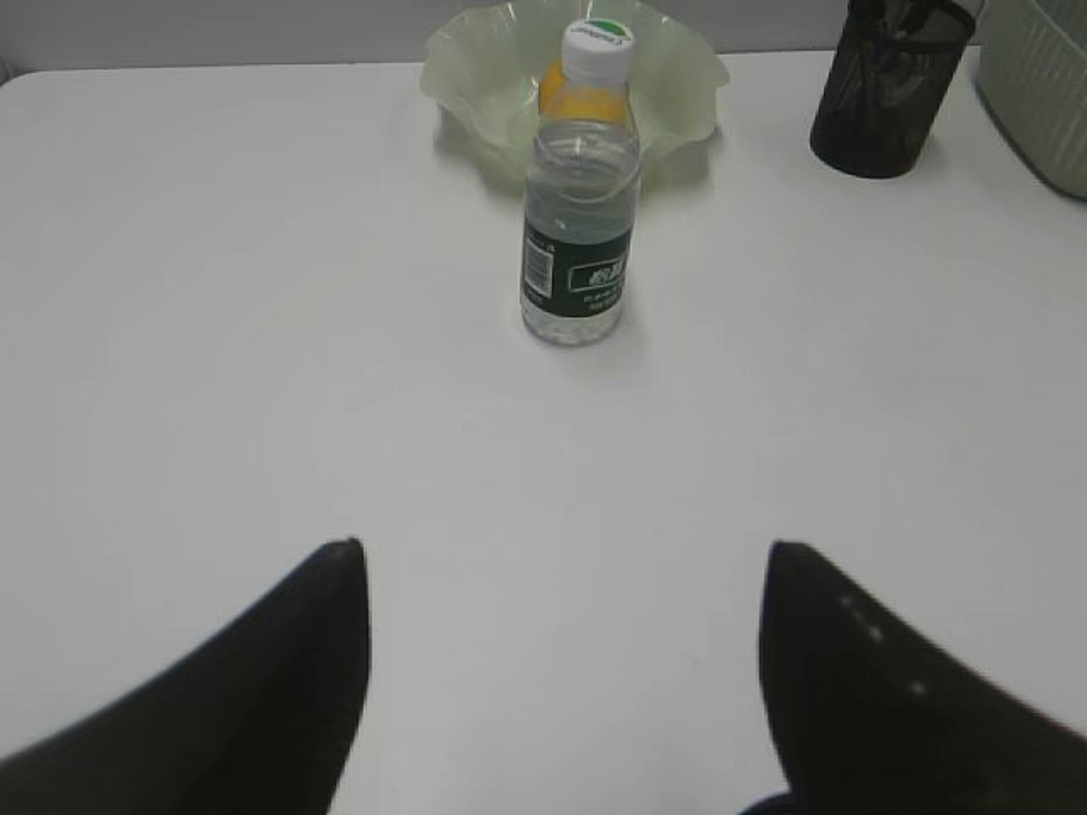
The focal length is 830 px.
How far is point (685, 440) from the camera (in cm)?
43.5
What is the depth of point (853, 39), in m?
0.557
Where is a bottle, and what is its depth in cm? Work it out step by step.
Location: (586, 160)
Opposite edges: (527, 175), (636, 188)
Size in the image = sqrt((636 - 527)^2 + (188 - 175)^2) = 110 px
Physical size: about 5.4 cm
Distance from the camera = focal length * physical size / size in the image = 830 * 5.4 / 110 = 40.7 cm
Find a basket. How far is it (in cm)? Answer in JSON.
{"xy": [1031, 80], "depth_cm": 59.8}
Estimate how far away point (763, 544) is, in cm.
39.6
